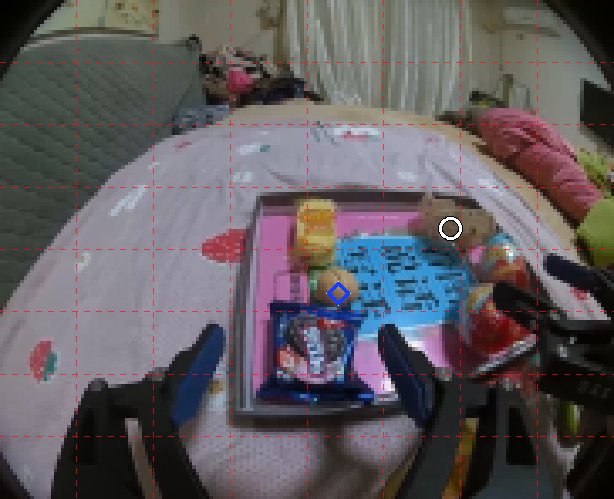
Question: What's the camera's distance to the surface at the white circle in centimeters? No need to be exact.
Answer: 21

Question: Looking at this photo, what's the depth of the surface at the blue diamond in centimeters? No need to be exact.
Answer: 17

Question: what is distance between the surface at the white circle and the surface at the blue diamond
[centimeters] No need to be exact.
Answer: 15

